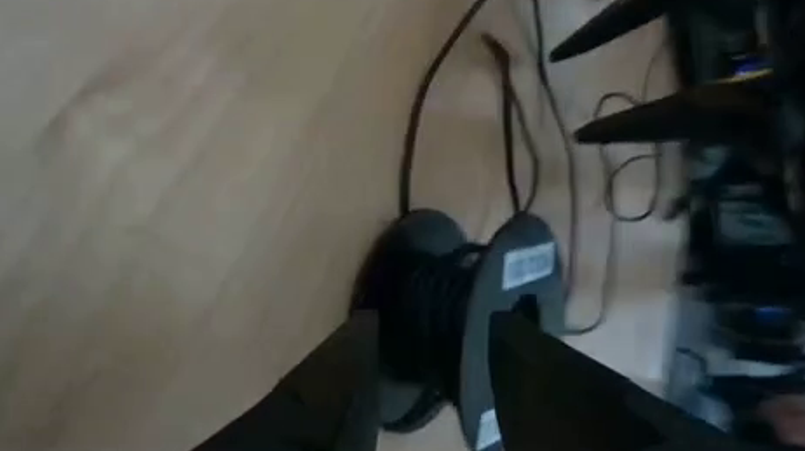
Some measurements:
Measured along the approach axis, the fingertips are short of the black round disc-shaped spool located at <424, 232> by 0.067 metres.
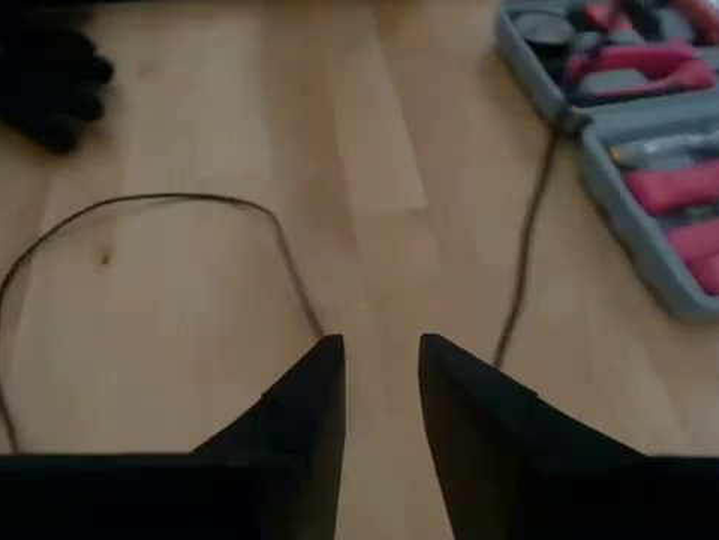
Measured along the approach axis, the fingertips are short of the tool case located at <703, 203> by 0.159 metres.
